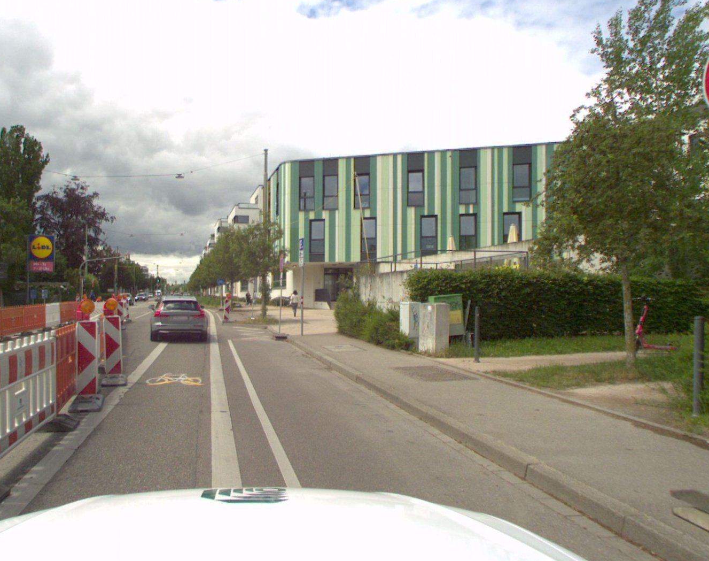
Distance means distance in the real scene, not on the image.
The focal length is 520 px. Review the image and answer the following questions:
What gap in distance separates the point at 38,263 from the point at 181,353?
42979 millimetres

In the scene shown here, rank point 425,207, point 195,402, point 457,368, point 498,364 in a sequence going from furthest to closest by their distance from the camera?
point 425,207 → point 498,364 → point 457,368 → point 195,402

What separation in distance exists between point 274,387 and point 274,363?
10.1ft

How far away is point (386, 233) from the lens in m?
39.3

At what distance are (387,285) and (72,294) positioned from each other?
160 feet

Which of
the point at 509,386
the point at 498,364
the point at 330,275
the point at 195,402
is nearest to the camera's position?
the point at 195,402

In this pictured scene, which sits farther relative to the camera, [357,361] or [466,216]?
[466,216]

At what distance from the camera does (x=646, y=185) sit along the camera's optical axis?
9319 millimetres

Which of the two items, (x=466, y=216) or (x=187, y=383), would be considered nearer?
(x=187, y=383)

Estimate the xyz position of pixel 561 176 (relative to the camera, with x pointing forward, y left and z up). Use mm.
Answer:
(10127, -3422, 1783)

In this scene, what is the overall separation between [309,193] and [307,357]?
93.8ft

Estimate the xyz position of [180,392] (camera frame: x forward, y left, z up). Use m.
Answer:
(7.86, 2.80, -1.78)

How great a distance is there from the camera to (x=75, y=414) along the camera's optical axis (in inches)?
242

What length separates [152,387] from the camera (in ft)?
27.4

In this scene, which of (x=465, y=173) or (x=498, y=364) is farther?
(x=465, y=173)

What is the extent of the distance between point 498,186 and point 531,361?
29.2 meters

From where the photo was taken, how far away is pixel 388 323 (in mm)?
14052

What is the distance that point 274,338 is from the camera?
1774cm

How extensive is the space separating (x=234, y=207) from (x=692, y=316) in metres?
70.7

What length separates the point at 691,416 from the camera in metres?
6.40

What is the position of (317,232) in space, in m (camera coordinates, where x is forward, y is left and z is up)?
(42.67, 3.32, 3.87)

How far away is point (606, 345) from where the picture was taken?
526 inches

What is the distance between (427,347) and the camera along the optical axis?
12.4 meters
